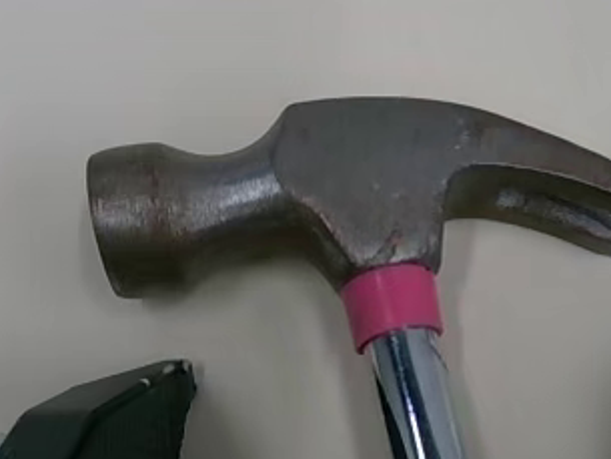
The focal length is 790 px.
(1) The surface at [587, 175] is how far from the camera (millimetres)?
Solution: 104
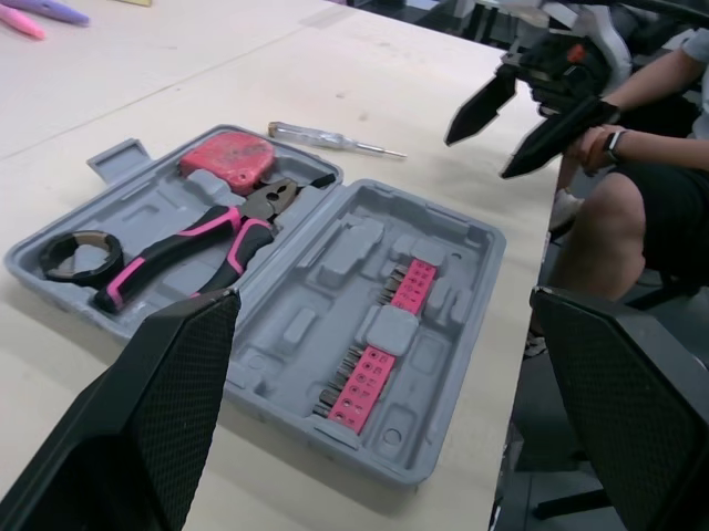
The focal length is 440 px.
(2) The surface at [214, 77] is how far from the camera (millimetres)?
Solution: 447
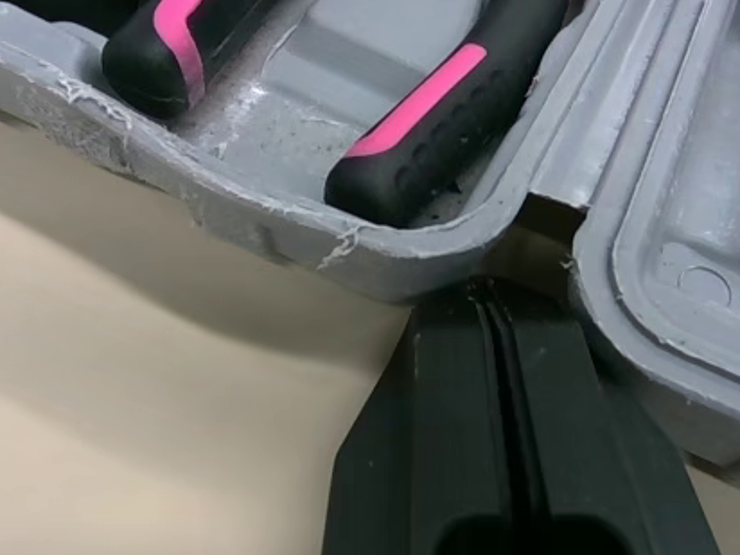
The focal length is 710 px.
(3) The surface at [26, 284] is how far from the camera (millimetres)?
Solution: 100
